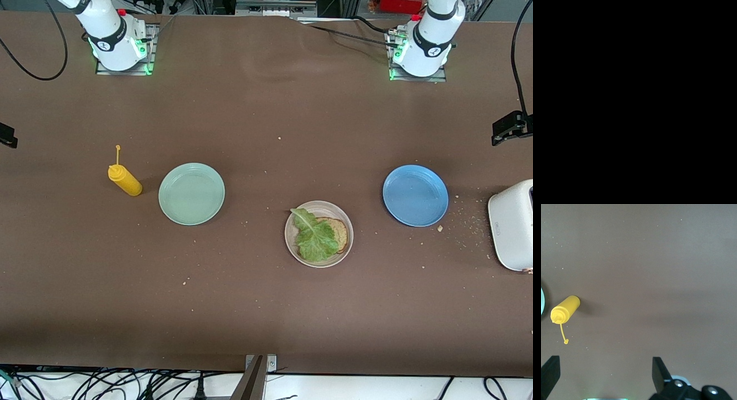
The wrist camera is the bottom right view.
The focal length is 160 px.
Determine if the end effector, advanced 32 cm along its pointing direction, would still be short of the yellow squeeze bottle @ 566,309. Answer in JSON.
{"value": false}
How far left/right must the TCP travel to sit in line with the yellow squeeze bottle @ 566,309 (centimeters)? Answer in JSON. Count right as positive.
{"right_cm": -12.1}
